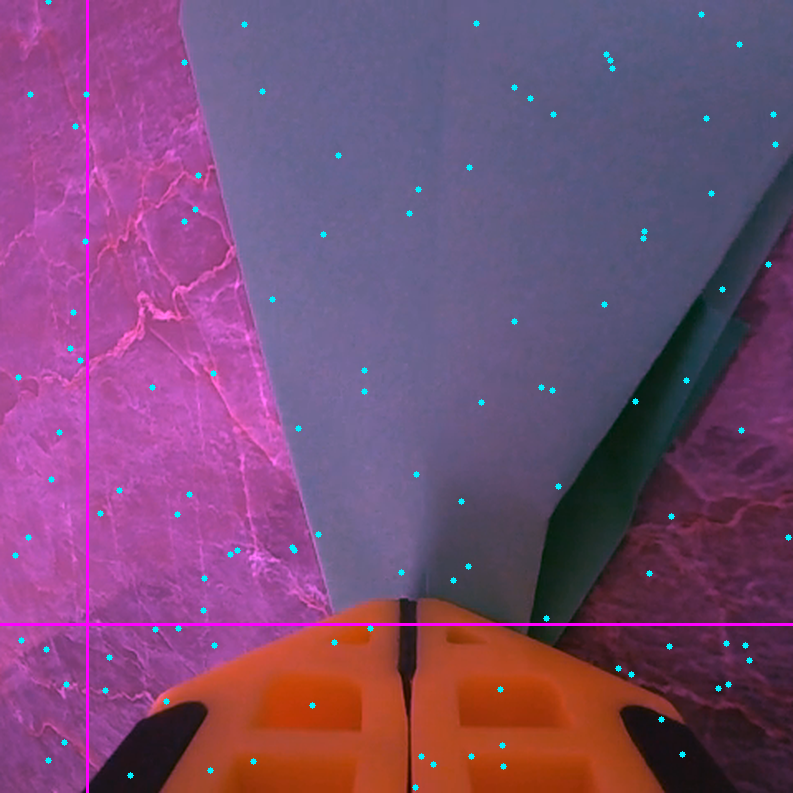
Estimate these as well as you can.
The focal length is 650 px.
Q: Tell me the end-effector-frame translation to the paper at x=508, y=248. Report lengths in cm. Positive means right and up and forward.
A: 1.1, 5.4, 0.7
